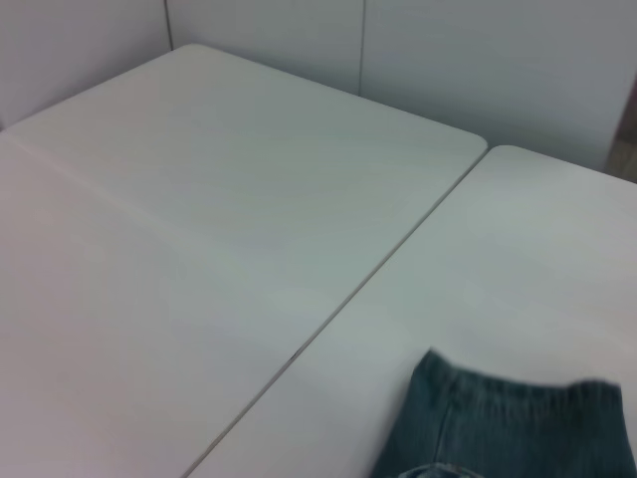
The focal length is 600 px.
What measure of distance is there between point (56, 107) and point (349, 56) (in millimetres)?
455

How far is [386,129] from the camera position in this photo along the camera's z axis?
2.819 feet

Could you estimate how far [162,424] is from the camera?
0.510 metres

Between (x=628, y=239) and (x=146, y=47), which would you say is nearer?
(x=628, y=239)

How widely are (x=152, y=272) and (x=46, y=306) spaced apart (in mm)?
107

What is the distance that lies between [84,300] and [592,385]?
0.482 meters

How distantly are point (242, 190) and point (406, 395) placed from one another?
347 mm

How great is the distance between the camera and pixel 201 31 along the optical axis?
42.79 inches

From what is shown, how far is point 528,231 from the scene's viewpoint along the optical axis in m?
0.695

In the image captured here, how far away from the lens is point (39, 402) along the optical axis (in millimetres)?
526

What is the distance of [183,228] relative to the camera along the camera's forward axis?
27.53 inches

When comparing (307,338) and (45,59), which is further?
(45,59)

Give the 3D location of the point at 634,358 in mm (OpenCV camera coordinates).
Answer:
(296, 108, 561)

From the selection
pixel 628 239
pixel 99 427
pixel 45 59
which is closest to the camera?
pixel 99 427

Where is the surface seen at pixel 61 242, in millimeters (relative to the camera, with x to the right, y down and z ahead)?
(-279, 1, 682)

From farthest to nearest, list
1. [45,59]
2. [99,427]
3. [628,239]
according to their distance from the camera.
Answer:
[45,59] > [628,239] > [99,427]

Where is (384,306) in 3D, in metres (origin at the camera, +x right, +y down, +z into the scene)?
(0.074, 0.065, 0.609)

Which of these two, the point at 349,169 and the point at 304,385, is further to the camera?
the point at 349,169

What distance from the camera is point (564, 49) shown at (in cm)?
79.2

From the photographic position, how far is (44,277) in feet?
2.104

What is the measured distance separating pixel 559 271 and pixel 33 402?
1.730 feet

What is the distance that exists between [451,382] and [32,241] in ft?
1.562

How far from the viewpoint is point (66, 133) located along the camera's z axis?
855mm
